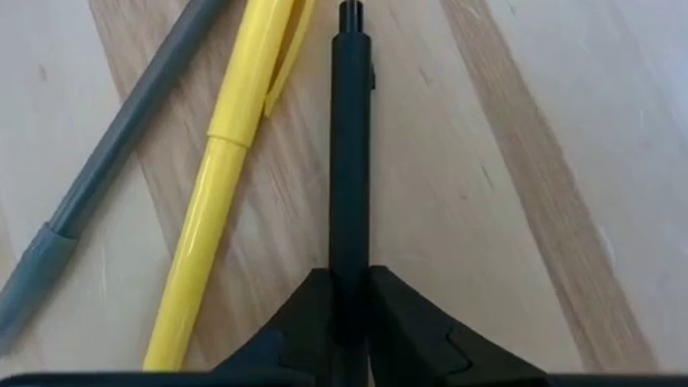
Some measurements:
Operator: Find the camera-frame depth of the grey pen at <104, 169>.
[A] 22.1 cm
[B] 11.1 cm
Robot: [B] 11.1 cm
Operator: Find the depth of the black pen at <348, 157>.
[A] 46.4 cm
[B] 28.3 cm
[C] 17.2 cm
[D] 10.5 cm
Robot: [D] 10.5 cm
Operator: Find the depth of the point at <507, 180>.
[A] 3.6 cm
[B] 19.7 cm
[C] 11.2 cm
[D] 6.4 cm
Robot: [C] 11.2 cm
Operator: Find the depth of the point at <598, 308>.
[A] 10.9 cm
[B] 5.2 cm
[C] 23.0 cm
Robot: [A] 10.9 cm
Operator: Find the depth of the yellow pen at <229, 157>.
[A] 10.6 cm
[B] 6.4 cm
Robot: [A] 10.6 cm
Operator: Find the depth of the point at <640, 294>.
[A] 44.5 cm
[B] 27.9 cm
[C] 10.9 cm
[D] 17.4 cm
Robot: [C] 10.9 cm
